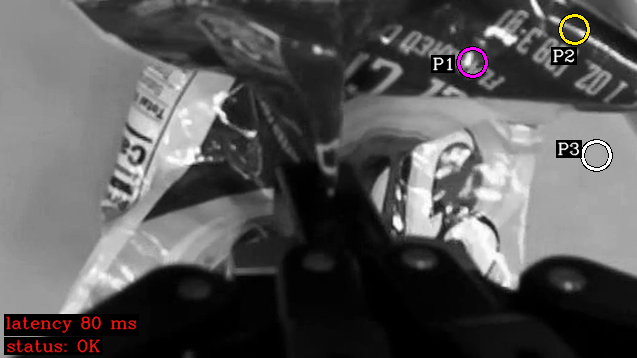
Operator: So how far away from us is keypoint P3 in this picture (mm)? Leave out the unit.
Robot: 234
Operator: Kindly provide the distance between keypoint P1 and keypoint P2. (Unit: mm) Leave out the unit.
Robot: 17
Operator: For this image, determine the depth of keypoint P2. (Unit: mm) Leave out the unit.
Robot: 160
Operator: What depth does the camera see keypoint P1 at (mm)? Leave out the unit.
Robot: 161
